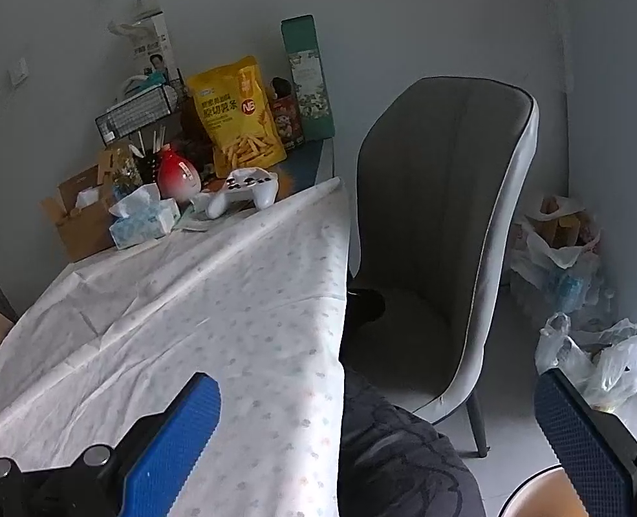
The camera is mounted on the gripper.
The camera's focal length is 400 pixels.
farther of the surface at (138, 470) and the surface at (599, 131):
surface at (599, 131)
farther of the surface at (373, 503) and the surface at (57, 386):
surface at (57, 386)
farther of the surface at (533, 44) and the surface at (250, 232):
surface at (533, 44)
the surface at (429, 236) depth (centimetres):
74.8
